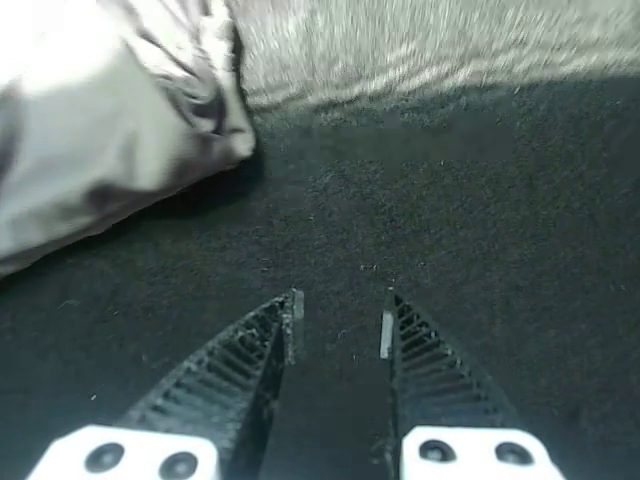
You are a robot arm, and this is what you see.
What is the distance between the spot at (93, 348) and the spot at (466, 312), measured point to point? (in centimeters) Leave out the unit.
19

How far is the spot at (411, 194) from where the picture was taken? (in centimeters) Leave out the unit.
22

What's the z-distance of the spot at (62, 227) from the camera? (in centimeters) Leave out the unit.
21

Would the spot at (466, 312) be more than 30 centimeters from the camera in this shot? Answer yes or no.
No.

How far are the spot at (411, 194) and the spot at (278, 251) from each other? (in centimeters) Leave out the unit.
7

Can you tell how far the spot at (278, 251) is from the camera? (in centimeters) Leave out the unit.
22

